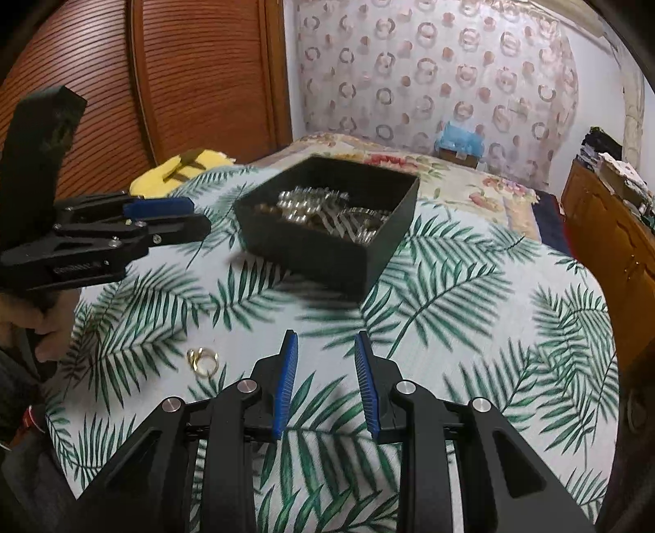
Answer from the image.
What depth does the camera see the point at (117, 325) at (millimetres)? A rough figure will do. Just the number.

183

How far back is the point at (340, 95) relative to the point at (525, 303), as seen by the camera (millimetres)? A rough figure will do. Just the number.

1560

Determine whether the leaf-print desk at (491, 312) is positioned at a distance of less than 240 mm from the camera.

Yes

